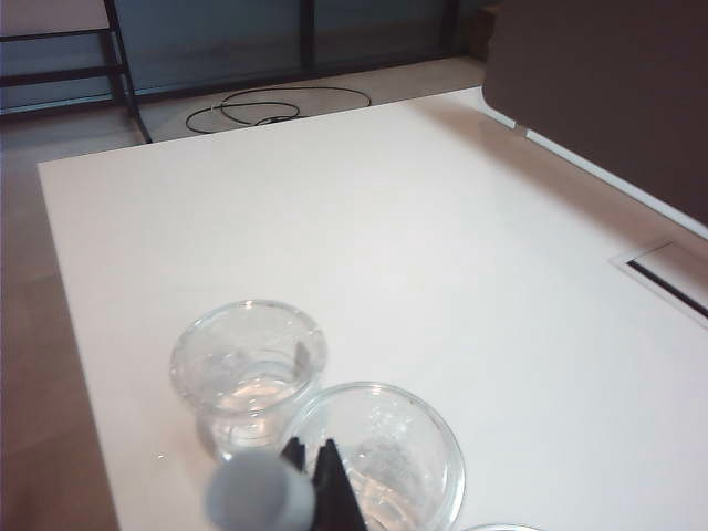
Q1. Which is nearer to the camera, would you say: the point at (13,333) or the point at (590,392)?
A1. That would be the point at (590,392).

Q2. How far is the point at (386,28) from me, looking through this camera?
A2. Approximately 305.2 centimeters.

Q3. So how much further back is the point at (63,382) than the point at (645,179), then?
A3. 55.7 centimeters behind.

Q4. Guess how far the point at (103,358) is from the lens.
A4. About 44.3 centimeters from the camera.

